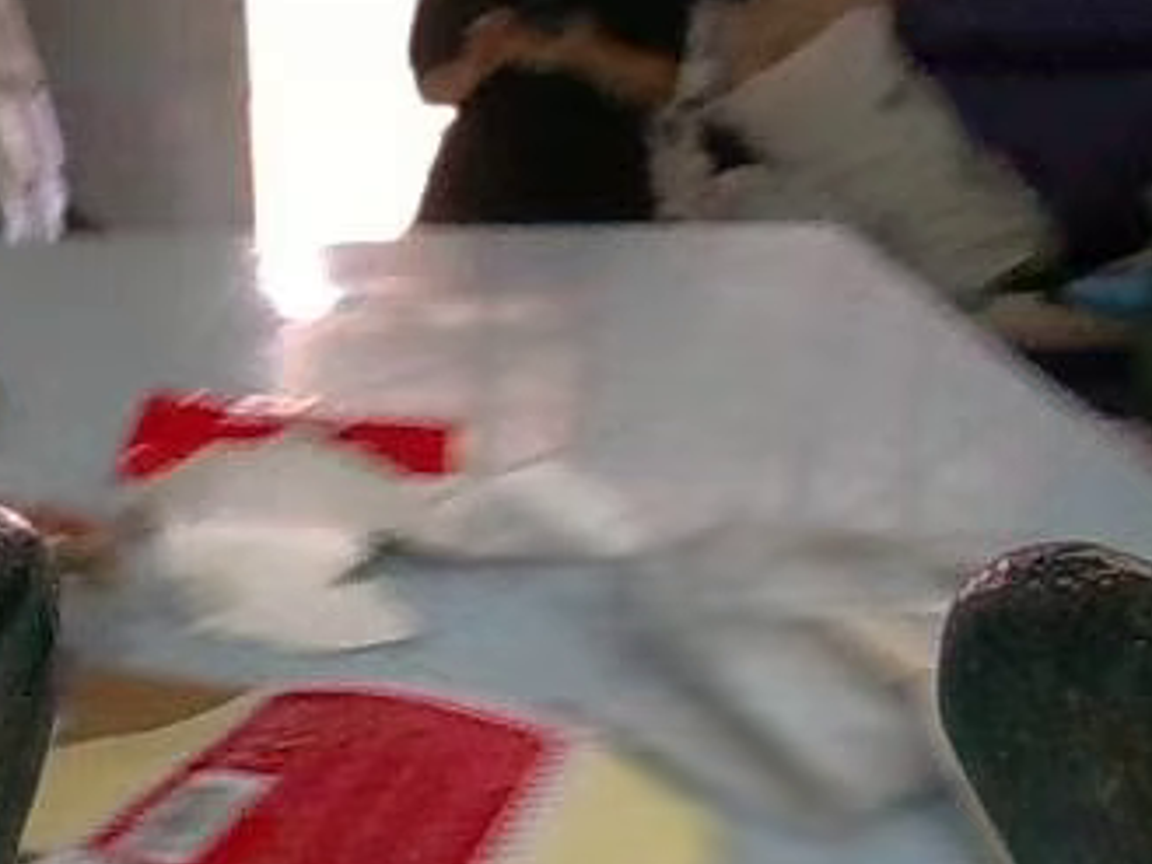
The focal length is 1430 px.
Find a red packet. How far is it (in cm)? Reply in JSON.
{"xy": [180, 421], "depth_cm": 48.4}
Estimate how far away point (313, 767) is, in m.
0.315
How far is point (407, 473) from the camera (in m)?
0.467
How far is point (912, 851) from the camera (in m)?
0.304
